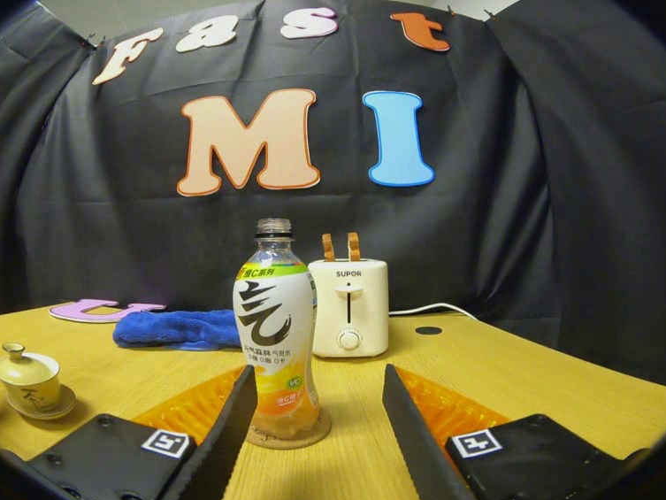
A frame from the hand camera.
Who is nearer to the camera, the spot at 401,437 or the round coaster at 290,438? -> the spot at 401,437
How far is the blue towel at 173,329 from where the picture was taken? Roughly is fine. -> 40 centimeters
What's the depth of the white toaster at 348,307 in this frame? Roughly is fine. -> 40 centimeters
